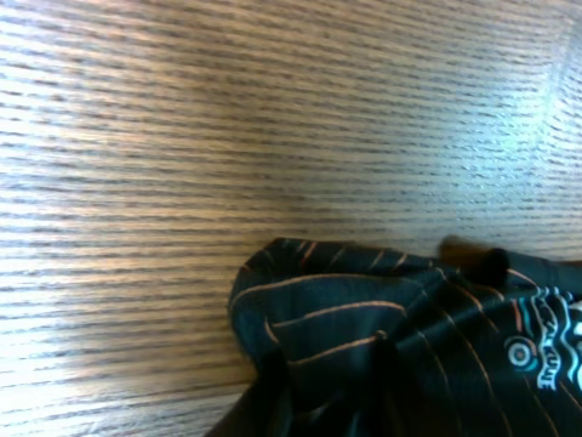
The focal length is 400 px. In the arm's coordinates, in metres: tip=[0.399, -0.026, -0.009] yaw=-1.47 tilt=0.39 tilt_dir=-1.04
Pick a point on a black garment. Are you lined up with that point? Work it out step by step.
Black garment: pixel (489, 350)
Spot straight below the gripper: (336, 358)
Gap right in the image ~ 0.039 m
Gap up in the image ~ -0.001 m
Image right, in the arm's axes = (cos(yaw), sin(yaw)) = (cos(-1.47), sin(-1.47)) = (0.101, -0.995)
Image up, in the arm's axes = (-sin(yaw), cos(yaw)) = (0.995, 0.101)
Move = gap right * image right + gap up * image up = 0.039 * (0.101, -0.995) + (-0.001) * (0.995, 0.101) = (0.003, -0.039) m
Goal = tip + move = (0.399, -0.026) + (0.003, -0.039) = (0.402, -0.065) m
Distance to move = sqrt(0.003**2 + (-0.039)**2) = 0.039 m
Lined up (within 0.02 m)? 0.039 >= 0.02, so no
